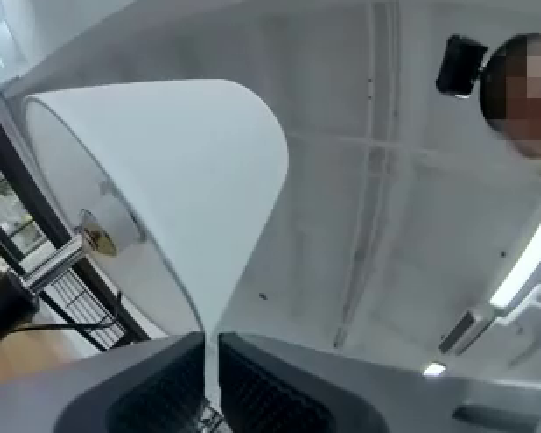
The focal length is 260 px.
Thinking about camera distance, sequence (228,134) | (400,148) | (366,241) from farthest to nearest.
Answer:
(366,241) > (400,148) > (228,134)

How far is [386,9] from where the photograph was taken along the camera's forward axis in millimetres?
1708

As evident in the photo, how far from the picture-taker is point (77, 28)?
10.796 ft

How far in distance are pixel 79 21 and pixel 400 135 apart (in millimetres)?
5284

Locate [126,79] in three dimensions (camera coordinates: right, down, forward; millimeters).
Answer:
(-2365, -2382, 3759)

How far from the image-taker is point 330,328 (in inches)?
203.64

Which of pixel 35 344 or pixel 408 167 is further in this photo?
pixel 408 167

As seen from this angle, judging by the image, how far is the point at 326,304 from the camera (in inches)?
187.36

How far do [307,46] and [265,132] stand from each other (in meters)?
2.66

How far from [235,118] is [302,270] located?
4.54 metres

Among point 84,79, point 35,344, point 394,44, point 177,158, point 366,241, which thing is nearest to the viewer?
point 177,158

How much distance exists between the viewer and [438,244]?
2802mm

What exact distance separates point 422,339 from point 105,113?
15.861 ft

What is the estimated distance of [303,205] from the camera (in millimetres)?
3643

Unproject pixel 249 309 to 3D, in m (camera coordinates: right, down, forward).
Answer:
(-0.461, 2.275, 6.332)

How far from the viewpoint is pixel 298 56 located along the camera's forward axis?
2424 millimetres

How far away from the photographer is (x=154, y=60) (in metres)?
3.27

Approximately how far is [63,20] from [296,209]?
532.2 centimetres

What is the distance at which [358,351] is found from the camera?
5.02m

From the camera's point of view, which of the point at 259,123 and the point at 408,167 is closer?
the point at 259,123

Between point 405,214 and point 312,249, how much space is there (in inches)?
62.84

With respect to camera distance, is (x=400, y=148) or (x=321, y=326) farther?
(x=321, y=326)

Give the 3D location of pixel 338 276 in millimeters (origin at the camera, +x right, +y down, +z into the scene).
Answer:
(1053, 903, 4090)
